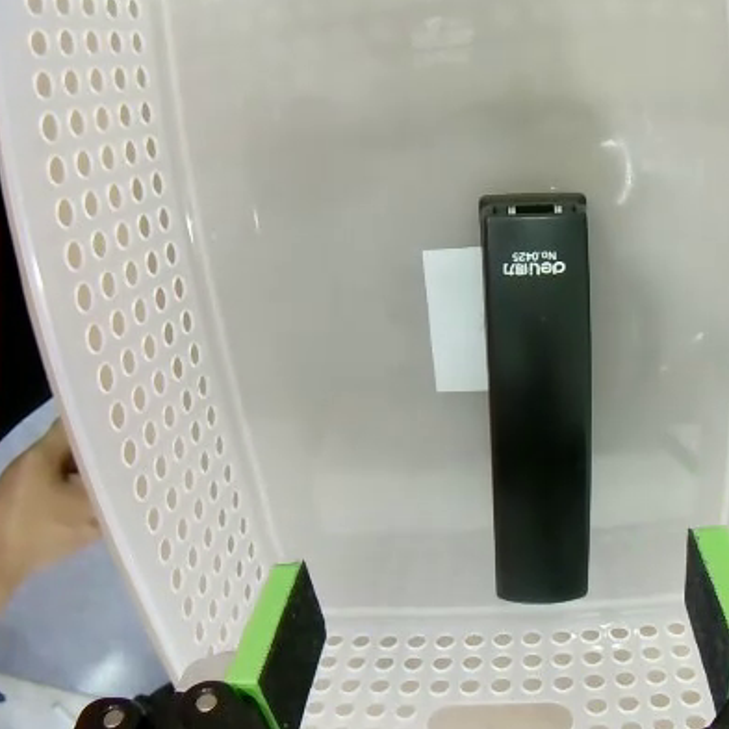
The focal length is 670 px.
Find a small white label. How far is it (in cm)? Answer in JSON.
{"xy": [455, 318], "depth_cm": 22.2}
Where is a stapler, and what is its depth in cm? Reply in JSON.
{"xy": [537, 397], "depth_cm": 18.2}
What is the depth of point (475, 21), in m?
0.184
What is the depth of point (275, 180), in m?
0.208
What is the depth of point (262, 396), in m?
0.239
